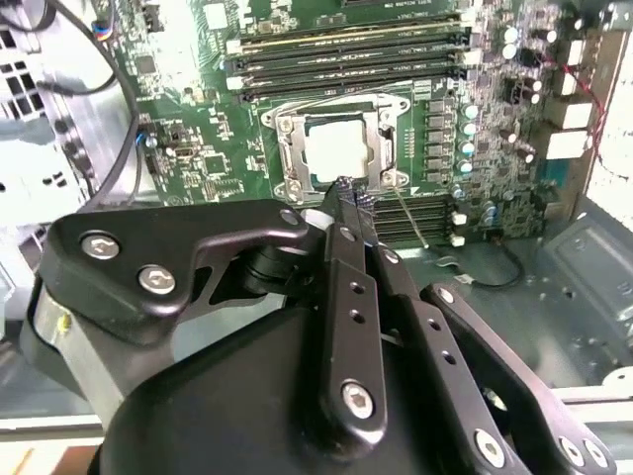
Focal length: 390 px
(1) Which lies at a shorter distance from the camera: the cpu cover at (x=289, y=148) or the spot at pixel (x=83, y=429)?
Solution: spot at pixel (x=83, y=429)
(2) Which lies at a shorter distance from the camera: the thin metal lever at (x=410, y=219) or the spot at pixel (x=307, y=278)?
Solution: spot at pixel (x=307, y=278)
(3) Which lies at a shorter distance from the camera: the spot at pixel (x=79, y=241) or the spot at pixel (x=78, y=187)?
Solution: spot at pixel (x=79, y=241)
